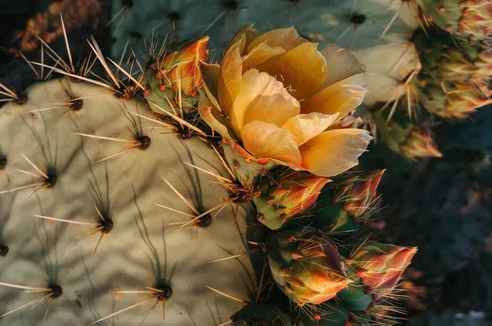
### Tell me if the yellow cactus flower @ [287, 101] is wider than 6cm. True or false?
true

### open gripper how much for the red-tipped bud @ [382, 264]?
2.0cm

